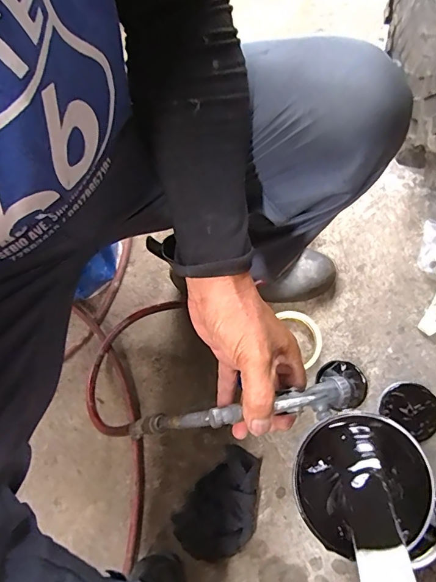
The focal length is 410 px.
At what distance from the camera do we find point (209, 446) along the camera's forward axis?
62.3cm

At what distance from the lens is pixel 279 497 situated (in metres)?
0.604

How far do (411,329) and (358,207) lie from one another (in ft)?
0.727

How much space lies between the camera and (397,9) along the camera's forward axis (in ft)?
2.098

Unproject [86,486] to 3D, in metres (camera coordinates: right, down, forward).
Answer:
(-0.206, 0.305, 0.646)

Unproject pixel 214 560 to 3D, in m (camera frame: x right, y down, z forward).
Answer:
(-0.006, 0.377, 0.579)

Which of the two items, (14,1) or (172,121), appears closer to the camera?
(14,1)

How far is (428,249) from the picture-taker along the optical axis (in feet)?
2.101

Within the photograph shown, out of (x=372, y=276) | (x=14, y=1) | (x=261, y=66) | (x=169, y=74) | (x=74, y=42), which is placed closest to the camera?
(x=14, y=1)

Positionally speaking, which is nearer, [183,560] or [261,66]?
[261,66]

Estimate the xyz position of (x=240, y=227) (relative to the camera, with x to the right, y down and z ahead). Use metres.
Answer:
(0.018, -0.050, 0.325)

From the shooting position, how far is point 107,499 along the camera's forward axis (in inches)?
24.99

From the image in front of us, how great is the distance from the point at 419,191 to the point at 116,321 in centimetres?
56.4

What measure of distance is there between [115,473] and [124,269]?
1.094 feet

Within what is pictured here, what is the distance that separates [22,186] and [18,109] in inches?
1.72

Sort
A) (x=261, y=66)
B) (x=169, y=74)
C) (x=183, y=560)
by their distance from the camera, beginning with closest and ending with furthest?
(x=169, y=74)
(x=261, y=66)
(x=183, y=560)

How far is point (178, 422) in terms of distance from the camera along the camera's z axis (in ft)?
1.386

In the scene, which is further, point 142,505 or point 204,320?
point 142,505

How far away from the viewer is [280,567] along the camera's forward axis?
579 millimetres

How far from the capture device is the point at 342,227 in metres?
0.702

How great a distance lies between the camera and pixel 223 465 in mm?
607

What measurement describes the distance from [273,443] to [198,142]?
0.480 metres

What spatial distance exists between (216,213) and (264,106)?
0.095m
